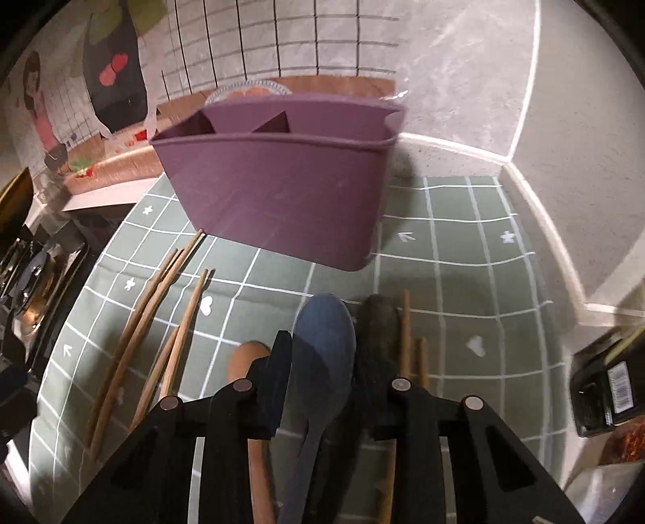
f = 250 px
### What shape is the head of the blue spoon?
Oval

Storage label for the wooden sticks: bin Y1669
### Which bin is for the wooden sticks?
Bin Y1669

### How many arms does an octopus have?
An octopus has eight arms.

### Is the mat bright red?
No, it's green.

### Which one is less deep in the scene, the blue spoon at x=323, y=343 or the spot at x=249, y=125? Return JSON.
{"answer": "blue spoon at x=323, y=343"}

### Measured from the camera, is the purple utensil holder at x=278, y=181 farther than the green grid-patterned mat at x=464, y=258? Return JSON.
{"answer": false}

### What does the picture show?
A black robot gripper is over spoons and wooden sticks on a green grid-patterned mat, with a purple container behind them.

### Is the dark spoon at x=379, y=319 out past 0.1 meters from the camera? Return JSON.
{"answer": true}

